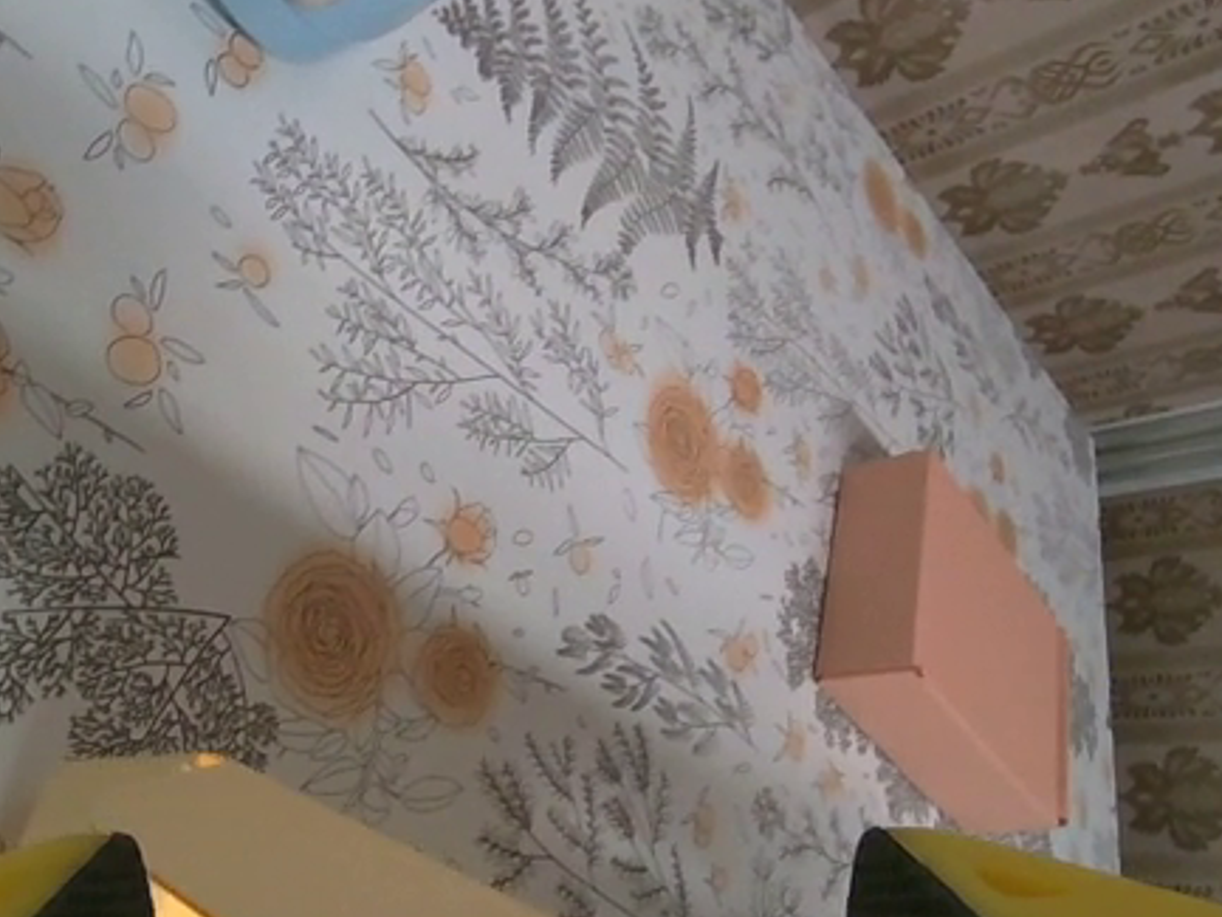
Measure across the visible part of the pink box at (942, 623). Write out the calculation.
Real span ≈ 15.3 cm
Edge pixels: (942, 466), (942, 811)
Span in pixels = 811 − 466 = 345 px
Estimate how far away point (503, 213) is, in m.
0.340
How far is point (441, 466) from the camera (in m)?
0.299
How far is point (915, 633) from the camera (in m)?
0.406
